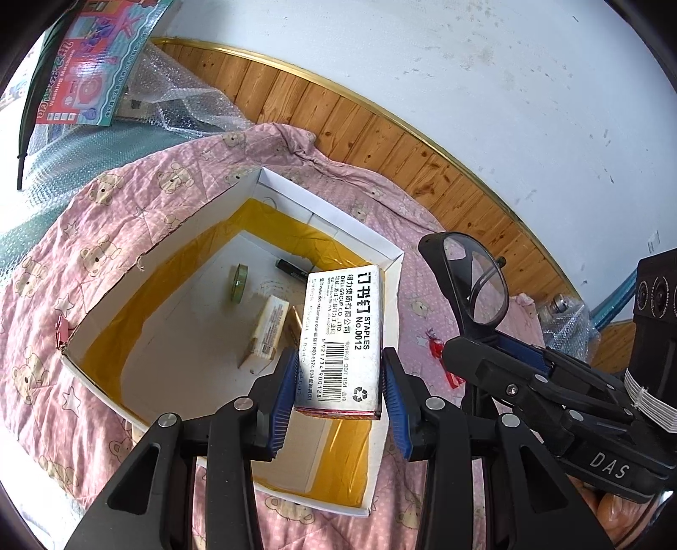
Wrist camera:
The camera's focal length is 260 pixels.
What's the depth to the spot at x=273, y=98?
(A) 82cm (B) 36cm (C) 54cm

C

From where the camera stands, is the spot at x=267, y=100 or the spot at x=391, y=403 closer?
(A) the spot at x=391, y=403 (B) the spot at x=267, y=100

A

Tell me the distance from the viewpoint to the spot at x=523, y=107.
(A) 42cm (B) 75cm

A

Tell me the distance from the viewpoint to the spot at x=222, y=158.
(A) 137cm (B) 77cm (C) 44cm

C

